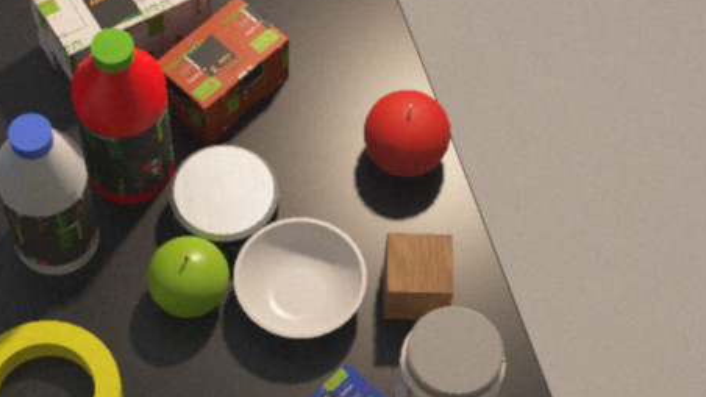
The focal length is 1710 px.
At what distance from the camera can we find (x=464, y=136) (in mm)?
2444

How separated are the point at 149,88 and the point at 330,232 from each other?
18.5 centimetres

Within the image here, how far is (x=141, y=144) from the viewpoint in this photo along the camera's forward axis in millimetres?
1292

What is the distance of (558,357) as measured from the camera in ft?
7.517

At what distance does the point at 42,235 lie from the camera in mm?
1276

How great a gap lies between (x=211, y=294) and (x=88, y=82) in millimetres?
183

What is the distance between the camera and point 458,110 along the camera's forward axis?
246.4 cm

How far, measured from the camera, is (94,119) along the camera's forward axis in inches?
49.57

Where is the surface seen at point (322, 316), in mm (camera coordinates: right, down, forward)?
(-23, 91, 1324)

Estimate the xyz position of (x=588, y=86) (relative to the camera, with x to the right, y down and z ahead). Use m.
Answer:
(0.344, -0.164, 2.492)

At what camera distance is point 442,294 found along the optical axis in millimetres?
1289

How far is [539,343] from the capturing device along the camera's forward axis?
2300mm

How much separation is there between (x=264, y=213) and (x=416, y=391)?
201mm

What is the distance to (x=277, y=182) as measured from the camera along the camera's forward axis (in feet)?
4.419

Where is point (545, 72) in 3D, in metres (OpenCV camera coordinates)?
(0.283, -0.185, 2.500)
